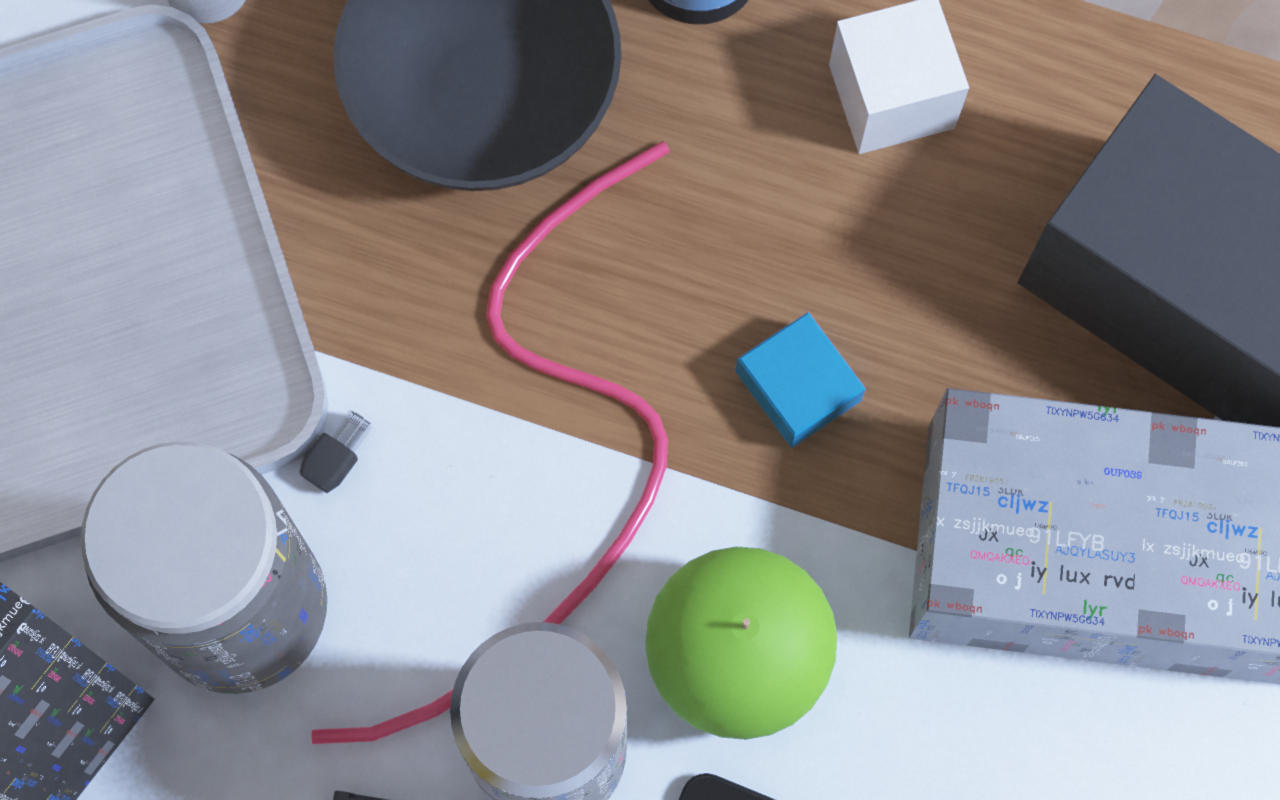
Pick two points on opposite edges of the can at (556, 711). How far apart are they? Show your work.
Real size ≈ 6.6 cm
Edges: (450, 711), (626, 711)
Size in pixels = 626 - 450 = 176 px
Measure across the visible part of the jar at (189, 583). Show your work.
Real size ≈ 7.4 cm
Edges: (135, 638), (277, 496)
Size in pixels = √((277 - 135)² + (638 - 496)²) = 201 px
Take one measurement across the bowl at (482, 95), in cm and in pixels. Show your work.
Real size ≈ 12.1 cm
Edges: (339, 95), (613, 95)
Size in pixels = 613 - 339 = 274 px
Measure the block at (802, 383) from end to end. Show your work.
Real size ≈ 4.6 cm
Edges: (769, 337), (830, 421)
Size in pixels = √((830 - 769)² + (421 - 337)²) = 104 px
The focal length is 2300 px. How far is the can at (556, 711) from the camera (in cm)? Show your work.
Distance = focal length · real size / size in pixels = 2300 · 6.6 / 176 = 86.2 cm
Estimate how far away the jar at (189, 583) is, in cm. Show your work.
Distance = focal length · real size / size in pixels = 2300 · 7.4 / 201 = 84.7 cm
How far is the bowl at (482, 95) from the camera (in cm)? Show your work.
Distance = focal length · real size / size in pixels = 2300 · 12.1 / 274 = 101.6 cm
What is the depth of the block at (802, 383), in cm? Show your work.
Distance = focal length · real size / size in pixels = 2300 · 4.6 / 104 = 101.7 cm
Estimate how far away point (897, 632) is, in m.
0.990
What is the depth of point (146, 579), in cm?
84.7
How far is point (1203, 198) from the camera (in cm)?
96.0
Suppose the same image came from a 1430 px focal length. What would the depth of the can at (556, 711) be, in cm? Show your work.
Distance = focal length · real size / size in pixels = 1430 · 6.6 / 176 = 53.6 cm
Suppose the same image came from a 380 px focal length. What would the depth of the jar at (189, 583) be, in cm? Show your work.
Distance = focal length · real size / size in pixels = 380 · 7.4 / 201 = 14.0 cm
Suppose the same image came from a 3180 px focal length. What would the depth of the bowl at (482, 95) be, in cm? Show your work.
Distance = focal length · real size / size in pixels = 3180 · 12.1 / 274 = 140.4 cm
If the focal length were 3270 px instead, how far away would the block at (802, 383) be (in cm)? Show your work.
Distance = focal length · real size / size in pixels = 3270 · 4.6 / 104 = 144.6 cm
